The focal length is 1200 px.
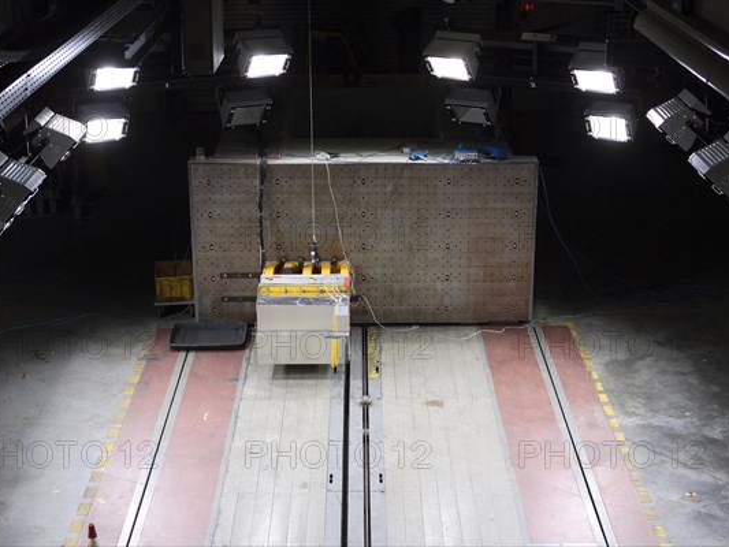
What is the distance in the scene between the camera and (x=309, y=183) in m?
12.7

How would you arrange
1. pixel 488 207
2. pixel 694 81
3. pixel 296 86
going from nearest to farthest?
pixel 694 81 < pixel 488 207 < pixel 296 86

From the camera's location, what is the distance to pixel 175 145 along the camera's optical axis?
20352 mm

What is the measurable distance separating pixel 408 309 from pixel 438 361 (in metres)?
1.00

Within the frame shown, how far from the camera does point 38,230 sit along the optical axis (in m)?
16.2

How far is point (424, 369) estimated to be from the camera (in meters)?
12.2

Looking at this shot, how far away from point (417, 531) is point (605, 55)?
4.92 metres

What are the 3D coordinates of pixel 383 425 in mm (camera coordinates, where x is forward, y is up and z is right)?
(11038, -1407, 177)

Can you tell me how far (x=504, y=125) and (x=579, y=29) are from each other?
16.1ft

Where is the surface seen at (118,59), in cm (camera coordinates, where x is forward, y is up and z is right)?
(1147, 205, -235)

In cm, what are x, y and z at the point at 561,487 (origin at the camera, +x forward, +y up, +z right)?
(1004, -180, 166)

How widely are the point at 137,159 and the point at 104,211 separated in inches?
106

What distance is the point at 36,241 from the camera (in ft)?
51.9

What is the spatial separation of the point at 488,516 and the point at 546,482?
2.49 feet

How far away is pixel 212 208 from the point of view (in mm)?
12802

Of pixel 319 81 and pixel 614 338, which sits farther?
pixel 319 81

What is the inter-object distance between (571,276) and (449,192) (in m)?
2.61

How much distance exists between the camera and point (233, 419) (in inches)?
442

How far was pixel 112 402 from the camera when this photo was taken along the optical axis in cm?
1158

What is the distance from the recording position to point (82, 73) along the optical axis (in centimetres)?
1173

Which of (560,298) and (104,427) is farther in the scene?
(560,298)

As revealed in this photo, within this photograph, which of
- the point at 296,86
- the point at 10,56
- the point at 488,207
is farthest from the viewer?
the point at 296,86

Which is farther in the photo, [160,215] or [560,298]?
[160,215]
